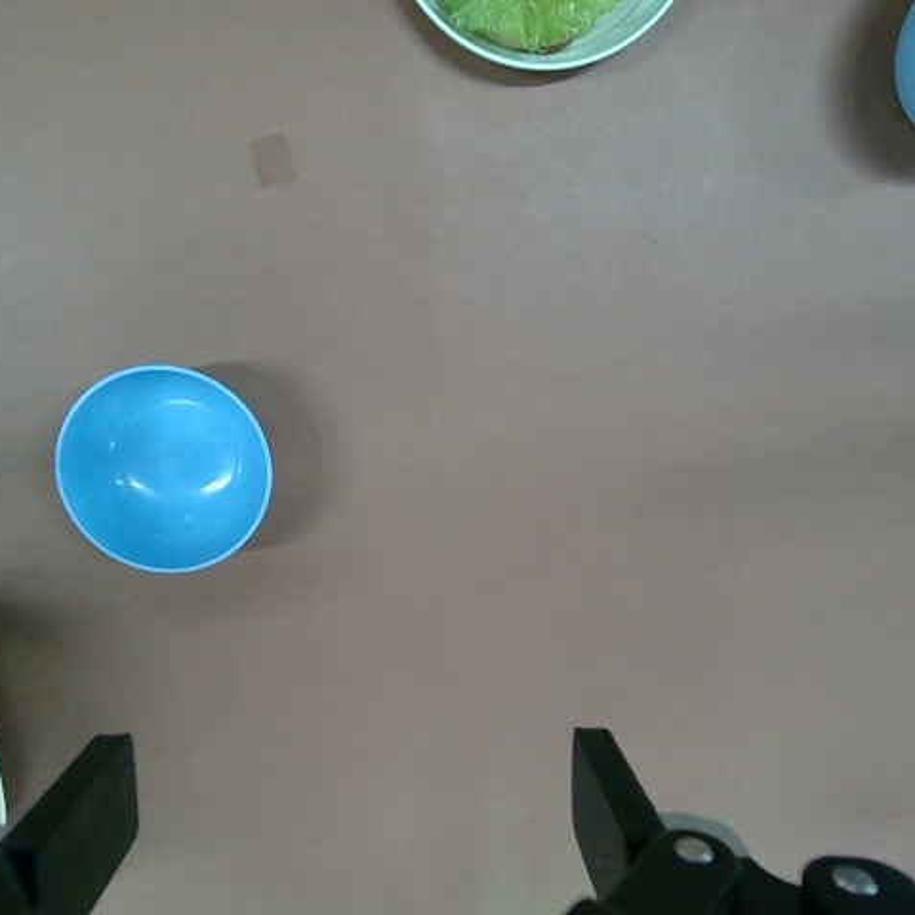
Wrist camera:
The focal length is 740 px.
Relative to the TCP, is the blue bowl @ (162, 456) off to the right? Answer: No.
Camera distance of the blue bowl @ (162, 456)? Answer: 50.2 cm.
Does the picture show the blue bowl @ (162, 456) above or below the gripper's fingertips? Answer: Above.
